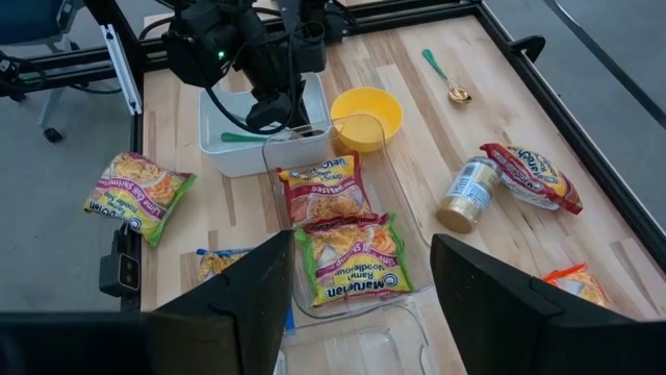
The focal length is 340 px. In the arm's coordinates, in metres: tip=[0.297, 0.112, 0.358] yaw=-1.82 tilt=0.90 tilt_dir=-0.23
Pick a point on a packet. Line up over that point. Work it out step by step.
Packet: pixel (539, 185)
Where the gripper would land: (347, 352)
Gap right in the image ≈ 0.265 m
Gap up in the image ≈ 0.202 m
Image right, in the arm's axes = (cos(yaw), sin(yaw)) = (cos(-1.82), sin(-1.82)) = (-0.247, -0.969)
Image up, in the arm's axes = (-sin(yaw), cos(yaw)) = (0.969, -0.247)
Move = gap right * image right + gap up * image up = 0.265 * (-0.247, -0.969) + 0.202 * (0.969, -0.247) = (0.130, -0.307) m
Target = tip + move = (0.297, 0.112) + (0.130, -0.307) = (0.427, -0.195) m
Distance to move = sqrt(0.130^2 + (-0.307)^2) = 0.333 m
Already lined up (within 0.02 m)? 0.333 >= 0.02, so no
